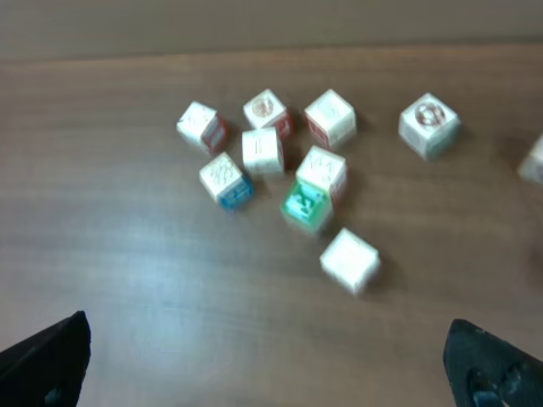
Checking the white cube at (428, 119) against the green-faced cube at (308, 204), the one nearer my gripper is the green-faced cube.
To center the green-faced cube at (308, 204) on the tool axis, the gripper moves 1.2 inches to the right and 1.9 inches down.
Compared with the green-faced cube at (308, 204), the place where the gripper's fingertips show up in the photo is lower.
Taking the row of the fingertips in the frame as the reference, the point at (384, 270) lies above it.
